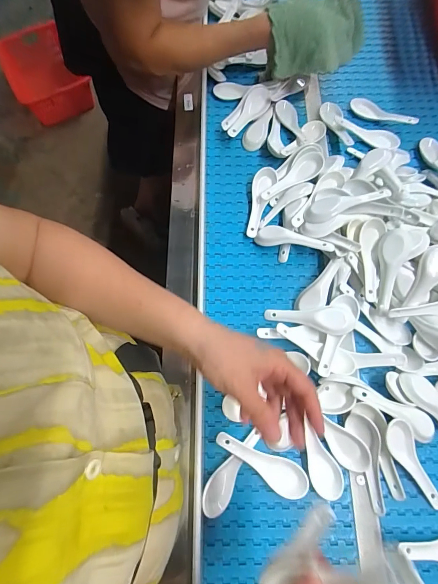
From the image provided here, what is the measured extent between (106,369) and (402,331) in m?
0.417

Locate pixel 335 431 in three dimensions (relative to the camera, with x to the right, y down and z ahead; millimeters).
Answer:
(152, 182, 440)

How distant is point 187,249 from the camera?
53.0 centimetres

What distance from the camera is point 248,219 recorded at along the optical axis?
56.4 cm

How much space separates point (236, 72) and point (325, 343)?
56.2 centimetres

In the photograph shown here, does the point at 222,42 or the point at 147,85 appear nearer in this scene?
the point at 222,42

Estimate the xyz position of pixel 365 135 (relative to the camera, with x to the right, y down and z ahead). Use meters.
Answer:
(0.266, -0.286, 0.614)

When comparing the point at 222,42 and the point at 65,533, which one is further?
the point at 222,42

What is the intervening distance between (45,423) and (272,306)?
37.9 centimetres

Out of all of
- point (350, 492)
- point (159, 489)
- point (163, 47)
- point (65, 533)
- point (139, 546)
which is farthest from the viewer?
point (163, 47)

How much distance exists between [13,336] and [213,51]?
1.850ft

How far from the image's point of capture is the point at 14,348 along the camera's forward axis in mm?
183

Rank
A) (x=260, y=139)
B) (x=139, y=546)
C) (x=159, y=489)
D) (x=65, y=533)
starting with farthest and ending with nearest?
(x=260, y=139) → (x=159, y=489) → (x=139, y=546) → (x=65, y=533)

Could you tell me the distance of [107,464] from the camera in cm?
22.7

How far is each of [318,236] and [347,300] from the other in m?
0.106

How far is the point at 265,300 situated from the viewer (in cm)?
51.7

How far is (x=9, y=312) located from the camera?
190 mm

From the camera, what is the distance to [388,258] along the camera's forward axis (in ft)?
1.545

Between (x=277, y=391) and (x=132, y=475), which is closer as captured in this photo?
(x=132, y=475)

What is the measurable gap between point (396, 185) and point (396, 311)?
19.6cm

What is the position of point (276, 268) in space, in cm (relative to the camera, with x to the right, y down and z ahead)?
(9.1, -3.7, 53.6)

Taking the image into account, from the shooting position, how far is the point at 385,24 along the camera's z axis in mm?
761

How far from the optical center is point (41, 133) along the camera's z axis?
164.0 centimetres
